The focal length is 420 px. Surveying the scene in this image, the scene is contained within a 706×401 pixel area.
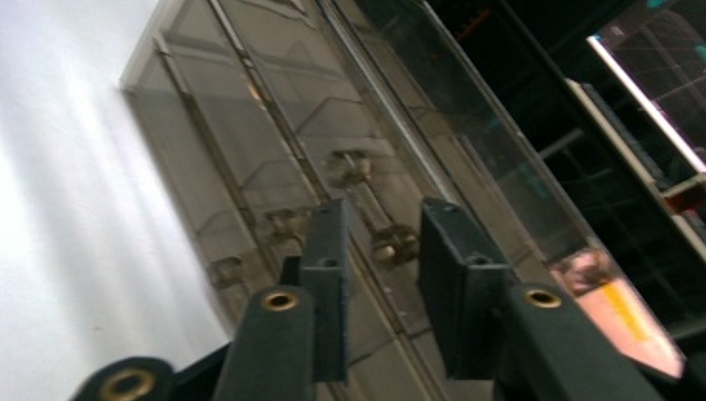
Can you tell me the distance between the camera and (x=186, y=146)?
6.62 inches

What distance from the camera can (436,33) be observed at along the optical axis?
228 mm

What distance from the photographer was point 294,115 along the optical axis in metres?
0.129

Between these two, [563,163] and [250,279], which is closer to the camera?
[250,279]

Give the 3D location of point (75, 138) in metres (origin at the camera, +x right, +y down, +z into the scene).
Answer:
(-0.109, -0.024, 0.160)

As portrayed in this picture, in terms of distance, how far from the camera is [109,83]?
18.5 centimetres

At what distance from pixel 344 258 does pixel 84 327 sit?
10.1cm

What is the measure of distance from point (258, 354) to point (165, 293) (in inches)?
4.36

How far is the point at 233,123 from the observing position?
0.151m

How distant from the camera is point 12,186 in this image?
0.136m

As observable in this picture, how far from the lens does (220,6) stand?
14.9 cm

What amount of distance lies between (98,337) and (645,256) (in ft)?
6.495

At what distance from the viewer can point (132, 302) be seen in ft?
0.464

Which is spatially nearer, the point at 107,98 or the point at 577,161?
the point at 107,98

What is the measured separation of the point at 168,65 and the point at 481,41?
1784 millimetres

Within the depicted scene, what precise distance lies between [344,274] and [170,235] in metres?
0.116

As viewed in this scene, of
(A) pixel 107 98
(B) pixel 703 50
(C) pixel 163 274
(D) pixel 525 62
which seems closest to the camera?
(C) pixel 163 274

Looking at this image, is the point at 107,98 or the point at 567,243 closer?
the point at 107,98

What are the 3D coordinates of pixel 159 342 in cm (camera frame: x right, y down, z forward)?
(-6.7, 4.9, 14.0)

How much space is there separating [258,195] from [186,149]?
0.045m

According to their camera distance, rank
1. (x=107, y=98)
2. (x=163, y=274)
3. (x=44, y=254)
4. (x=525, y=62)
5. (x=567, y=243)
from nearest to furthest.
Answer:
(x=44, y=254)
(x=163, y=274)
(x=107, y=98)
(x=567, y=243)
(x=525, y=62)

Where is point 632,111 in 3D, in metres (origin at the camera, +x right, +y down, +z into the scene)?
(0.901, -0.286, 1.340)

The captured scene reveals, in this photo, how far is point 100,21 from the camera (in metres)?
0.201
